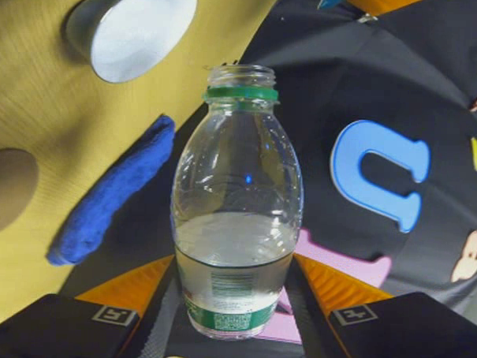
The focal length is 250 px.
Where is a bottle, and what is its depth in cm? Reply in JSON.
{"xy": [237, 184], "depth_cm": 9.9}
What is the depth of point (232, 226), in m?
0.101
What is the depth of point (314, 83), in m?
0.479
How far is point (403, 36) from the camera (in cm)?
42.2
